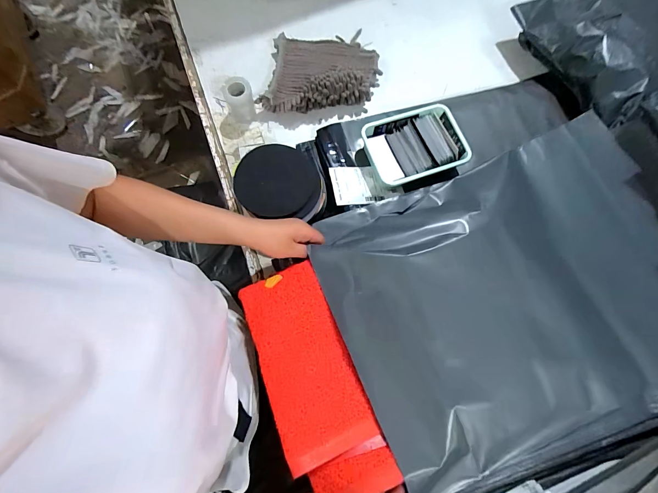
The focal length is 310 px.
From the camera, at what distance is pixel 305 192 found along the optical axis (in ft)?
1.701

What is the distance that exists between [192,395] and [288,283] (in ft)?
0.648

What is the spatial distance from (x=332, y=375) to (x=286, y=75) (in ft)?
1.843

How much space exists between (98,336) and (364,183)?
1.484 feet

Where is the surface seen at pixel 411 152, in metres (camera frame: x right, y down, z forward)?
(0.146, -0.168, 0.555)

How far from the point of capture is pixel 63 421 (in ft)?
0.601

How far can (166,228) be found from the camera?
0.408 metres

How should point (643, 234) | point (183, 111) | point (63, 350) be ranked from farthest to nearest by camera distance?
point (183, 111), point (643, 234), point (63, 350)

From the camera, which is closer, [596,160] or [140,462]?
[140,462]

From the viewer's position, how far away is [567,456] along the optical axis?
42.5 cm

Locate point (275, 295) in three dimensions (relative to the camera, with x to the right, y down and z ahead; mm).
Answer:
(-75, 69, 438)

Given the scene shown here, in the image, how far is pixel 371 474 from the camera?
370mm

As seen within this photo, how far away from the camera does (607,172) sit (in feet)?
1.742

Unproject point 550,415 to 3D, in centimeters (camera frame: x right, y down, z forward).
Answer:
(29.2, 22.2, 40.9)

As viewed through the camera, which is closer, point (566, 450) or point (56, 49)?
point (566, 450)

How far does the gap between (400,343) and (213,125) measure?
0.521m

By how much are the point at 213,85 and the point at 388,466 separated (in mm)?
710

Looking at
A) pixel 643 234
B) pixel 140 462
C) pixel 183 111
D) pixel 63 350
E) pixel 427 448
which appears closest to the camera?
pixel 63 350

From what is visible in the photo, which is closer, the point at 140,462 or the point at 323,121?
the point at 140,462

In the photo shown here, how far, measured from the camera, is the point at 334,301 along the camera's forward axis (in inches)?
17.10

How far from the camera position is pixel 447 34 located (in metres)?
0.740

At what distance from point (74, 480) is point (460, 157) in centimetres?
60.5

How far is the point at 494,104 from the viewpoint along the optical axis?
634 millimetres
